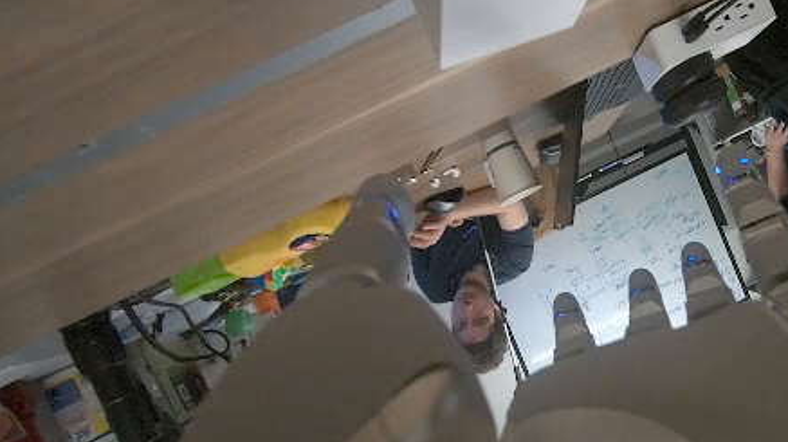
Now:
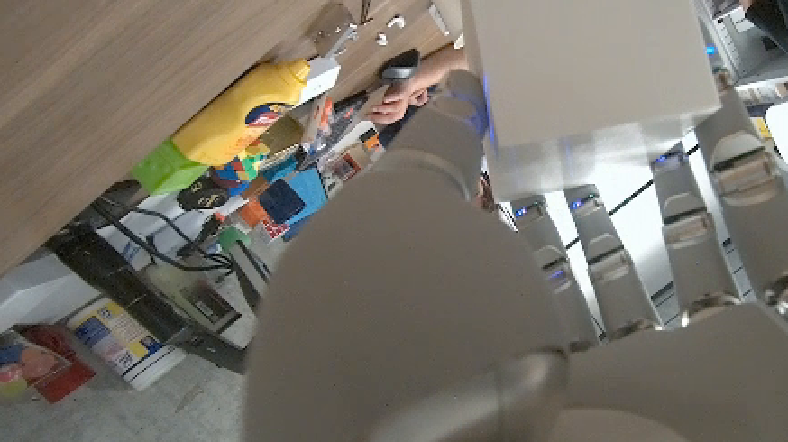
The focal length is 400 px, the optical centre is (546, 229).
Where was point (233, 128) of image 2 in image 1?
[276, 250]
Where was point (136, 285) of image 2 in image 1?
[126, 383]
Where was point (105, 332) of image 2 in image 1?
[76, 399]
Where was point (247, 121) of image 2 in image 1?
[291, 246]
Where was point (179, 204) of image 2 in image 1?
[201, 300]
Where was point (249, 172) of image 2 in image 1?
[277, 280]
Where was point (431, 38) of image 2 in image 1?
[479, 181]
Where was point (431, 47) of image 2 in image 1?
[476, 186]
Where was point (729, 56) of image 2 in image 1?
hidden
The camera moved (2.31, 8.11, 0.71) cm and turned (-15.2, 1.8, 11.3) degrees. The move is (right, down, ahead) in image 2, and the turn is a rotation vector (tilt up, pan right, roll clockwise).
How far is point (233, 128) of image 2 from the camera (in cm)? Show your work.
Same point in image 1: (276, 250)
Lens distortion: small, but non-square pixels can throw off triangulation
Depth ≈ 53.3 cm
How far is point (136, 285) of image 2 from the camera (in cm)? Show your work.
Same point in image 1: (126, 383)
Lens distortion: small, but non-square pixels can throw off triangulation
Depth ≈ 55.5 cm
